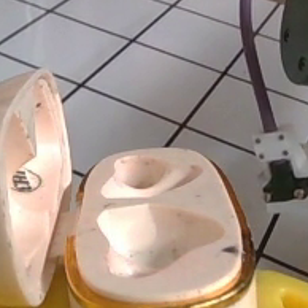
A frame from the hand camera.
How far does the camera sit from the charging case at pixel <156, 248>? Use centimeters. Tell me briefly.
Its depth is about 8.0 centimetres.

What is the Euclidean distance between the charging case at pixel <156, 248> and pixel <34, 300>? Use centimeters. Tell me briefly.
My estimate is 1.6 centimetres.

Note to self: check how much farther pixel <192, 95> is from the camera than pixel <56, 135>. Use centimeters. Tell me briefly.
By about 46.1 centimetres.

